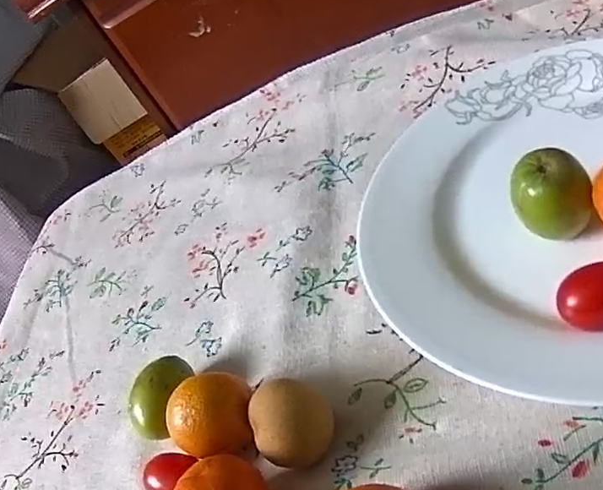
- how much farther is pixel (3, 168) compared to pixel (220, 453)
Give it in centimetres. Tell me briefly.
- Just about 36.7 cm.
- Estimate the distance from the camera to pixel (413, 18). Give it in centimetres. Tell me briefly.
- 37.7 cm, roughly.
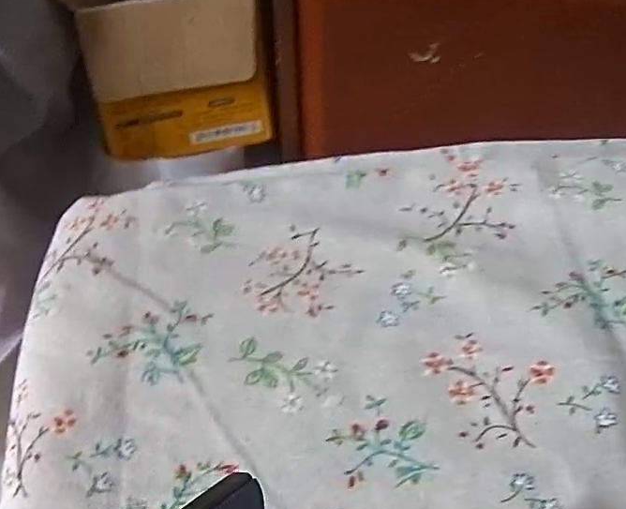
- how much farther is pixel (533, 95) compared to pixel (550, 336)
Give it in centimetres. Tell me briefly.
- Just about 6.7 cm.
- Estimate the distance from the camera to pixel (40, 483). Give it in centimetres. Tell me briefly.
- 25.3 cm, roughly.
